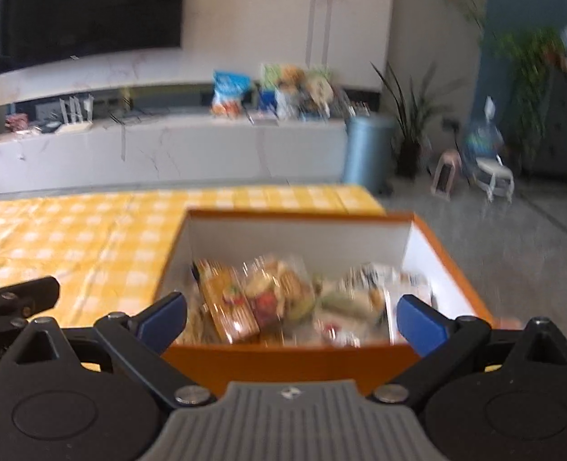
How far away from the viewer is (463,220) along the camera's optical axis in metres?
1.566

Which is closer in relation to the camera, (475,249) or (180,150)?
(475,249)

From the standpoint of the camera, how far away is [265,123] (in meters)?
1.688

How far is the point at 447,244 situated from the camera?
53.75 inches

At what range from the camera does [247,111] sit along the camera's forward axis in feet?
5.933

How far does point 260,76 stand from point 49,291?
6.023 feet

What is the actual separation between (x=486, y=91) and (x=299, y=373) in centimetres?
249.6

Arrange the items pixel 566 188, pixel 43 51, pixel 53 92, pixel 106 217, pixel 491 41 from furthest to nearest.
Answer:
1. pixel 566 188
2. pixel 491 41
3. pixel 53 92
4. pixel 43 51
5. pixel 106 217

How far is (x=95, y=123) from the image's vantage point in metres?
1.589

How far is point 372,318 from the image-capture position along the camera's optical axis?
38.0 centimetres

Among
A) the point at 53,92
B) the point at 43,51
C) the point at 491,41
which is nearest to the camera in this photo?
the point at 43,51

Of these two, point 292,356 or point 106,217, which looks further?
point 106,217

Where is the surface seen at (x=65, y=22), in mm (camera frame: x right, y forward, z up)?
(-1177, 1270, 1083)

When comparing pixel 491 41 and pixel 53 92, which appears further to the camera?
pixel 491 41

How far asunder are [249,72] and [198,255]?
1590 mm

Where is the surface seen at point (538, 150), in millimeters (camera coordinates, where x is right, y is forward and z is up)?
(1911, 1959, 581)

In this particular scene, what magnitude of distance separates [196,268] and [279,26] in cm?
168.5

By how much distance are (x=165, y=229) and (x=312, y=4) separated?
5.406 ft

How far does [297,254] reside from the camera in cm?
43.7

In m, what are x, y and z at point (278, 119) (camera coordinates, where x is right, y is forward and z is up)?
(-0.029, 1.756, 0.595)

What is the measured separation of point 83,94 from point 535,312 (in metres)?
2.417

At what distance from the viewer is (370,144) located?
159.2 centimetres

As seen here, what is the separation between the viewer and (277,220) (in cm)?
41.1
